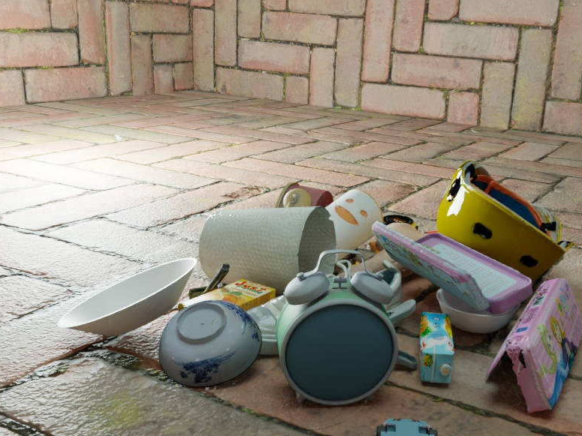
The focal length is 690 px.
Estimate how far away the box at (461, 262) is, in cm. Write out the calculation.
Endpoints: (371, 228), (523, 301)
Real size ≈ 22.5 cm
Size in the image = √((523 − 371)² + (301 − 228)²) = 169 px
Depth = focal length × real size / size in the image = 690 × 22.5 / 169 = 91.9 cm
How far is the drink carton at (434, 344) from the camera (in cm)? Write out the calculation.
Endpoints: (438, 313), (435, 383)
Real size ≈ 8.4 cm
Size in the image = √((438 − 435)² + (383 − 313)²) = 70 px
Depth = focal length × real size / size in the image = 690 × 8.4 / 70 = 82.8 cm
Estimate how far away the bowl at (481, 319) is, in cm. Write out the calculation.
Endpoints: (436, 295), (514, 314)
Real size ≈ 10.8 cm
Size in the image = √((514 − 436)² + (314 − 295)²) = 80 px
Depth = focal length × real size / size in the image = 690 × 10.8 / 80 = 93.2 cm
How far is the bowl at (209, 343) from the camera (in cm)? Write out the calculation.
Endpoints: (158, 343), (261, 343)
Real size ≈ 11.2 cm
Size in the image = 261 − 158 = 103 px
Depth = focal length × real size / size in the image = 690 × 11.2 / 103 = 75.0 cm
